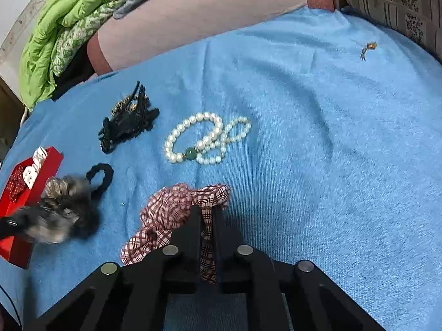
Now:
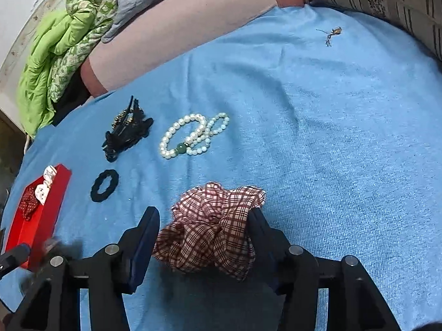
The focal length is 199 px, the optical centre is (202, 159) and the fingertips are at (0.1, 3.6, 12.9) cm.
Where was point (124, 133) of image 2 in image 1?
[124, 122]
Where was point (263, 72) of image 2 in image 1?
[293, 76]
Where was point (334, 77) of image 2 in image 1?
[370, 97]
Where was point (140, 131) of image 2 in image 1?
[143, 123]
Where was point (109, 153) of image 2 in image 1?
[105, 144]
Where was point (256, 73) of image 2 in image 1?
[285, 76]
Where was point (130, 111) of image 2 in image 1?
[134, 98]
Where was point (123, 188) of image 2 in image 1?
[117, 190]
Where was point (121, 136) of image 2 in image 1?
[121, 126]
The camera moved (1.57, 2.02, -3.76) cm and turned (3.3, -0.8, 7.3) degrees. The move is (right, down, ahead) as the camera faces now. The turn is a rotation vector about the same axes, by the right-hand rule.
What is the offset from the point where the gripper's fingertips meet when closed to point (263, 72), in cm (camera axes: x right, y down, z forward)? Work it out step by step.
Match in image 1: (293, 76)
Lens distortion: too large to triangulate
Estimated depth ≈ 25.8 cm
Right of the camera ≈ 8.8 cm
Down from the camera ≈ -12.6 cm
From the fingertips = (right, down, depth) − fingertips = (8.8, -12.6, 25.8) − (0.1, 3.6, 12.9) = (8.7, -16.2, 12.9) cm
If I closed now, would that point be between the fingertips? no
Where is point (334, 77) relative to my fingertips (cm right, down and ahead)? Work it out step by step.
Match in image 1: (370, 97)
Lens distortion: too large to triangulate
Estimated depth ≈ 19.3 cm
Right of the camera ≈ 16.5 cm
Down from the camera ≈ -10.3 cm
From the fingertips = (right, down, depth) − fingertips = (16.5, -10.3, 19.3) − (0.1, 3.6, 12.9) = (16.4, -13.9, 6.4) cm
If I closed now, would that point be between the fingertips? no
